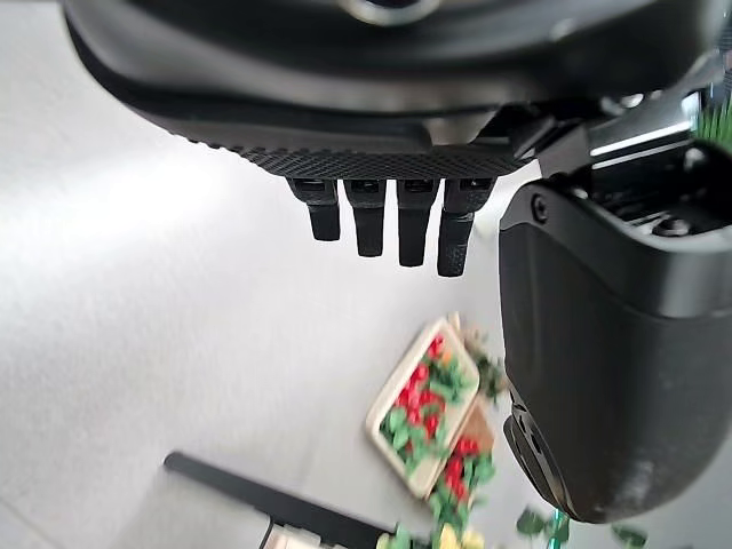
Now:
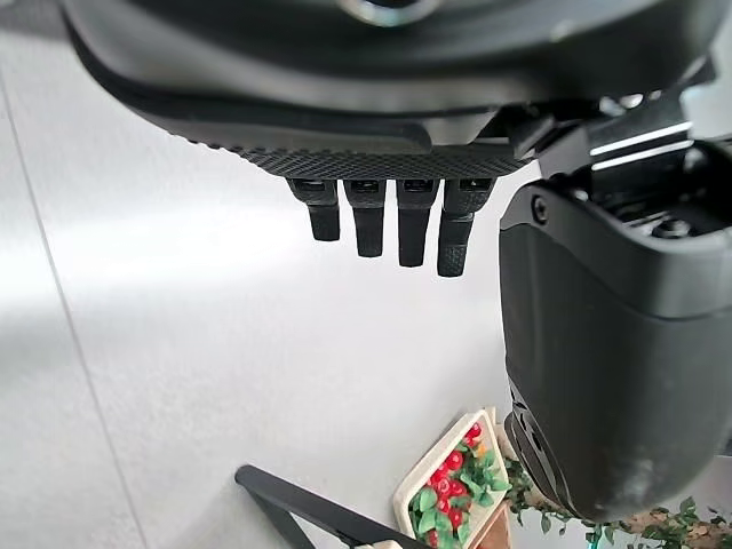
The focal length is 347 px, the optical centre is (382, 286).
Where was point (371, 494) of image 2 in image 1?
[339, 432]
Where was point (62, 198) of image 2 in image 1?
out of view
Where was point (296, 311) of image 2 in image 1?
[184, 276]
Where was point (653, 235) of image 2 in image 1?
on the gripper
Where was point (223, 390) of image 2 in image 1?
[115, 386]
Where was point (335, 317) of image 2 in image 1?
[239, 270]
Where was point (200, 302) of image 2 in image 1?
[41, 299]
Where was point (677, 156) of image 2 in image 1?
on the gripper
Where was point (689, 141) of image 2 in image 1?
on the gripper
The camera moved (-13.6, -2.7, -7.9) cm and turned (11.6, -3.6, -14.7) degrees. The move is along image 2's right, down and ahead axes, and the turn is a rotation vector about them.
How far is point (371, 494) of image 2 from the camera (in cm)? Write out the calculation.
Match in image 1: (339, 432)
Lens distortion: small
Corrected for the turn = (339, 432) rotated by (-11.6, 3.6, 14.7) degrees = (309, 506)
Shift in x = 309 - 371 = -62 px
Pixels from centre = 309 - 382 = -73 px
Depth = (focal length · move right - pixels from centre · move ahead) / shift = (347 · (-13.6) - (-73) · (-7.9)) / (-62) = (-4719.2 - 576.7) / (-62) = -5295.9 / (-62) = 85.4 cm
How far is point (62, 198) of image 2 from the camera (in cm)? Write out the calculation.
Match in image 1: out of view, so can't triangulate
Depth by eye ≈ 45.4 cm
